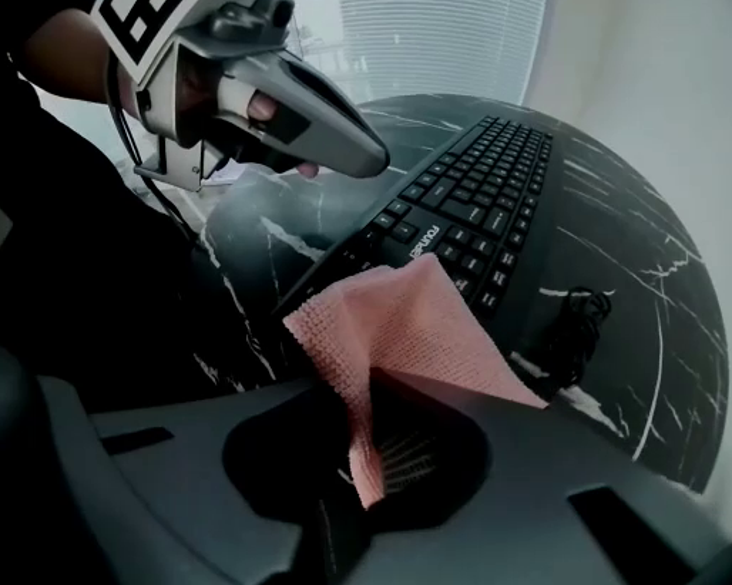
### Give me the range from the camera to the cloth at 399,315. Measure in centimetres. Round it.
13 centimeters

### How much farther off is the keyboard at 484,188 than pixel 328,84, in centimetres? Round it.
7 centimeters

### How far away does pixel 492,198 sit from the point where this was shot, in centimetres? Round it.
16 centimeters

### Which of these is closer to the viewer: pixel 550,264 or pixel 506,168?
Pixel 550,264

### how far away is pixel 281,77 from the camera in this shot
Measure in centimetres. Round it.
7 centimeters

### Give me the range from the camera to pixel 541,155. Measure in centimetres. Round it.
19 centimeters

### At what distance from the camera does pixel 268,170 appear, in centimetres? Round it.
25 centimeters

